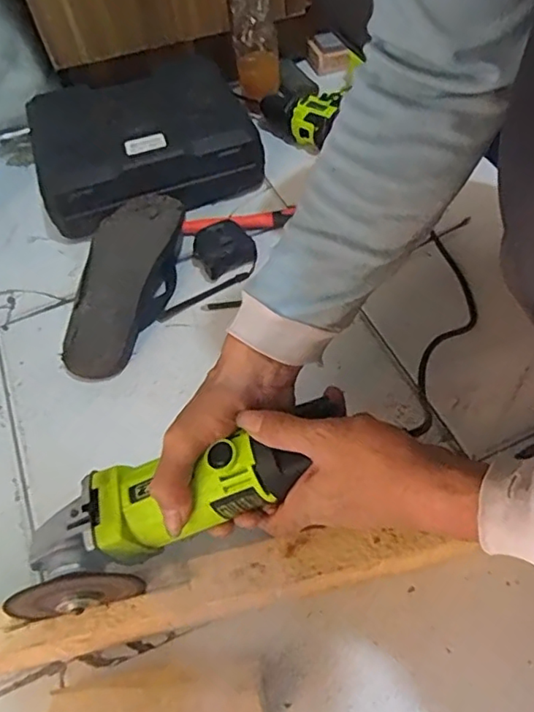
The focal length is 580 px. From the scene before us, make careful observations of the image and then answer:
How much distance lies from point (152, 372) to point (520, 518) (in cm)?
43.4

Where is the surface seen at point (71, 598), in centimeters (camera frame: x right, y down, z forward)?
(-13.7, 17.0, 40.9)

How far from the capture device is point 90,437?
59.9 centimetres

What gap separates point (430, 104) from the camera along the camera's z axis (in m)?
0.359

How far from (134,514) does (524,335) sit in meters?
0.442

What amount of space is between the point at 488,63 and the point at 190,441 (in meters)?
0.298

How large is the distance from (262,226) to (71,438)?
35.3 cm

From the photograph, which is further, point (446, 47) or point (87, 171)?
point (87, 171)

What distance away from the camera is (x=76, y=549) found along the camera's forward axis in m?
0.417

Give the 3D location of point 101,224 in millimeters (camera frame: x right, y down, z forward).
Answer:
(-198, -158, 706)

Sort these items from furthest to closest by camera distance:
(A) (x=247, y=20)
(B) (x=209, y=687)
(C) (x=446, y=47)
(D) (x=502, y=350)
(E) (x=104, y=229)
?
1. (A) (x=247, y=20)
2. (E) (x=104, y=229)
3. (D) (x=502, y=350)
4. (B) (x=209, y=687)
5. (C) (x=446, y=47)

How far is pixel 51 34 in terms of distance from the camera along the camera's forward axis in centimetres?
83.2

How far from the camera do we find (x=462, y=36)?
32.3 cm

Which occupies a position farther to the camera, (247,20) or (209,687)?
(247,20)

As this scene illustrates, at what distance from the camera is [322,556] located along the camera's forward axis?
1.465ft

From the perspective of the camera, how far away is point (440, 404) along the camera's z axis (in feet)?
1.898

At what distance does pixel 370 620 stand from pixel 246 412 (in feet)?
0.716

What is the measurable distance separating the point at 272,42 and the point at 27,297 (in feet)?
1.662

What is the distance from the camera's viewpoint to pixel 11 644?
434 mm

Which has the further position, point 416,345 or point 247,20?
point 247,20

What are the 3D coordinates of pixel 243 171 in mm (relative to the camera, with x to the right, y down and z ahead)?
(-31, -246, 772)

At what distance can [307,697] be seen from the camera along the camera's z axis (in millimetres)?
440

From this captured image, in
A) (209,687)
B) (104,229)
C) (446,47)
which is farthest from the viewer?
(104,229)
